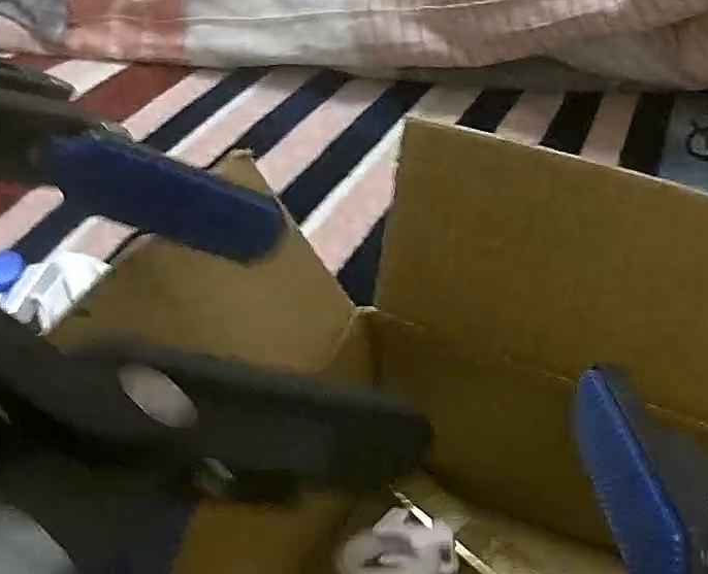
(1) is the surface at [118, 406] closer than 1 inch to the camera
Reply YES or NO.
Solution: NO
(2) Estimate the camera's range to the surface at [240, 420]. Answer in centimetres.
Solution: 8.0 centimetres
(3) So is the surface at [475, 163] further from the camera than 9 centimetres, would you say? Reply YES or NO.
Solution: YES
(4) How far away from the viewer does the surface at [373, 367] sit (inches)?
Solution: 9.1 inches
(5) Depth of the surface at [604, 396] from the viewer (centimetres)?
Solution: 10.4 centimetres
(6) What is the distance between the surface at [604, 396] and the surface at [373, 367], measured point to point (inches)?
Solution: 5.3 inches
